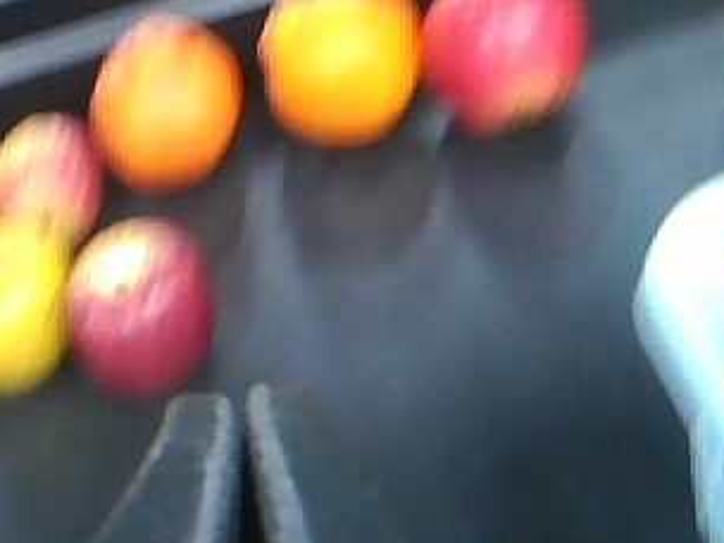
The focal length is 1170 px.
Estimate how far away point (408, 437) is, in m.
0.561
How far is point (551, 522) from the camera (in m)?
0.512
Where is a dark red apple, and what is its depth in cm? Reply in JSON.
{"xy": [506, 25], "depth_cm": 66.2}
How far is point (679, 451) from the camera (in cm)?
52.5
